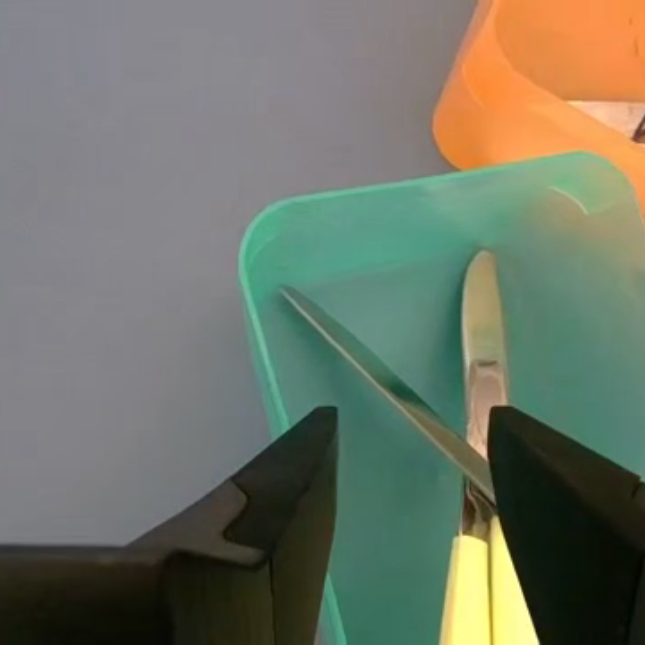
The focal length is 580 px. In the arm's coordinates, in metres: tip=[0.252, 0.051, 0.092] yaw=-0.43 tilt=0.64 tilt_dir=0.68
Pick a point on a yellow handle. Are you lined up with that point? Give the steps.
Yellow handle: pixel (466, 602)
Where the gripper would land if it went straight down: (296, 442)
Offset right in the image ~ 0.041 m
Offset up in the image ~ -0.046 m
Image right, in the arm's axes = (cos(yaw), sin(yaw)) = (cos(-0.43), sin(-0.43)) = (0.909, -0.417)
Image up, in the arm's axes = (-sin(yaw), cos(yaw)) = (0.417, 0.909)
Move = offset right * image right + offset up * image up = 0.041 * (0.909, -0.417) + (-0.046) * (0.417, 0.909) = (0.018, -0.059) m
Goal = tip + move = (0.252, 0.051) + (0.018, -0.059) = (0.270, -0.008) m
Length of the move = sqrt(0.018**2 + (-0.059)**2) = 0.062 m
Lined up (within 0.02 m)? 0.062 >= 0.02, so no
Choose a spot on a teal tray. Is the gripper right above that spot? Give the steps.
Teal tray: pixel (371, 248)
Where the gripper would land if it went straight down: (296, 442)
Offset right in the image ~ 0.020 m
Offset up in the image ~ 0.066 m
Image right, in the arm's axes = (cos(yaw), sin(yaw)) = (cos(-0.43), sin(-0.43)) = (0.909, -0.417)
Image up, in the arm's axes = (-sin(yaw), cos(yaw)) = (0.417, 0.909)
Move = offset right * image right + offset up * image up = 0.020 * (0.909, -0.417) + 0.066 * (0.417, 0.909) = (0.046, 0.052) m
Goal = tip + move = (0.252, 0.051) + (0.046, 0.052) = (0.298, 0.103) m
Length of the move = sqrt(0.046**2 + 0.052**2) = 0.069 m
Lined up (within 0.02 m)? 0.069 >= 0.02, so no
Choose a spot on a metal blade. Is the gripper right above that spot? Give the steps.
Metal blade: pixel (346, 343)
Where the gripper would land if it went straight down: (296, 442)
Offset right in the image ~ 0.014 m
Offset up in the image ~ 0.034 m
Image right, in the arm's axes = (cos(yaw), sin(yaw)) = (cos(-0.43), sin(-0.43)) = (0.909, -0.417)
Image up, in the arm's axes = (-sin(yaw), cos(yaw)) = (0.417, 0.909)
Move = offset right * image right + offset up * image up = 0.014 * (0.909, -0.417) + 0.034 * (0.417, 0.909) = (0.027, 0.025) m
Goal = tip + move = (0.252, 0.051) + (0.027, 0.025) = (0.279, 0.076) m
Length of the move = sqrt(0.027**2 + 0.025**2) = 0.037 m
Lined up (within 0.02 m)? 0.037 >= 0.02, so no
